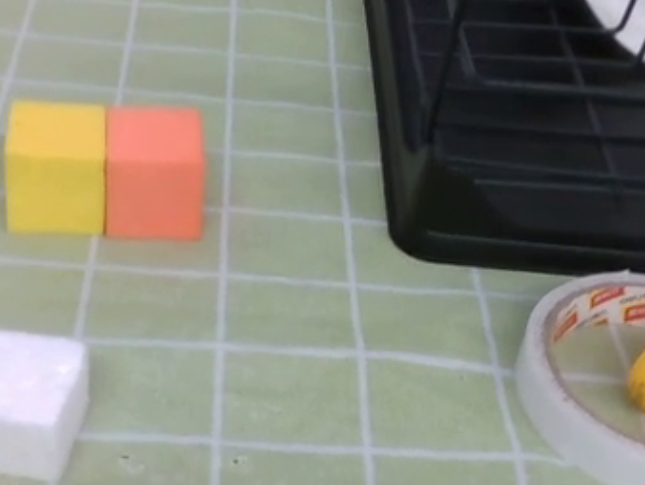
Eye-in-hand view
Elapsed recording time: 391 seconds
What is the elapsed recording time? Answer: The elapsed recording time is 391 seconds.
Please tell me the depth of the spot at 126,132 as seen from the camera. Answer: 44.8 cm
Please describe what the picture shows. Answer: The picture shows a yellow block beside an orange one, a white block, a roll of tape with a yellow object partly visible inside it, and a black rack with a tray, all on a green surface with pale grid lines.
Please tell me the depth of the spot at 334,142 as seen from the camera. Answer: 53.2 cm
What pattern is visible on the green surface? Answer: The green surface is marked with a grid of pale, whitish lines.
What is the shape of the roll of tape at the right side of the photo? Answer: The roll of tape is ring-shaped, with an open centre.
What distance separates the white block located at 18,400 from the camera? Answer: 34.6 cm
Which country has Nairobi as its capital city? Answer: Kenya
Would you say the spot at 84,354 lies more than 20 cm from where the camera is? (Y/N) Answer: Y
